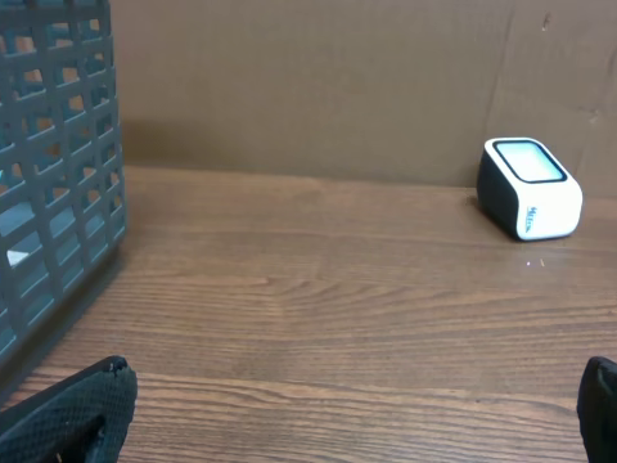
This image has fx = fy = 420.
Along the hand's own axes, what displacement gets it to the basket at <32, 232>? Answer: 8.1 inches left, 1.7 inches down, 6.6 inches forward
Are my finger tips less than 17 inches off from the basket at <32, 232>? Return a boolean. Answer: true
